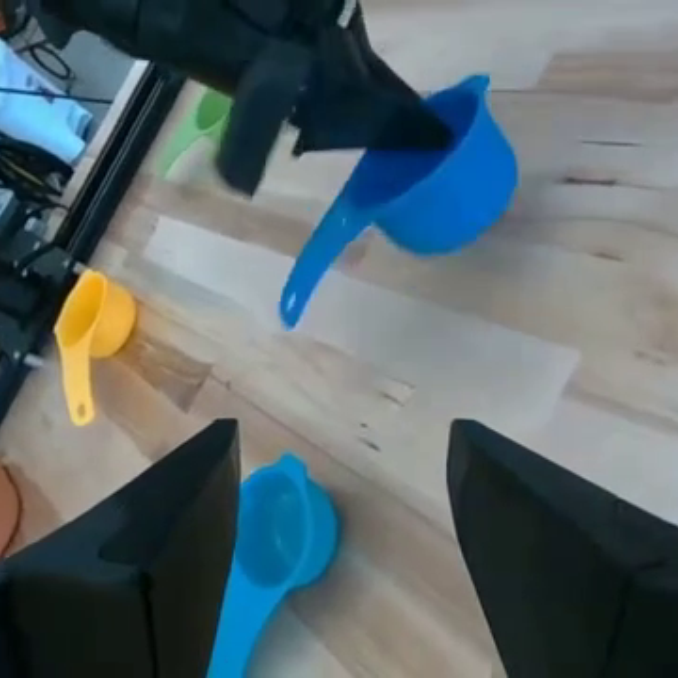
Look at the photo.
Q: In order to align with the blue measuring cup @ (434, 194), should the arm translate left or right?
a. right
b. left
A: a
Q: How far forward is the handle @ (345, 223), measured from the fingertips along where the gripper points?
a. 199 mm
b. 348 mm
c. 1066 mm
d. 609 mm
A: a
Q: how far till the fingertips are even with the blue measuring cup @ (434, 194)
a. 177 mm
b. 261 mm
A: a
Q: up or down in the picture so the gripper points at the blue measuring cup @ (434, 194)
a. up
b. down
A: a
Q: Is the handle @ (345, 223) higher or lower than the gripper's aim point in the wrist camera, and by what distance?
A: 7 mm up.
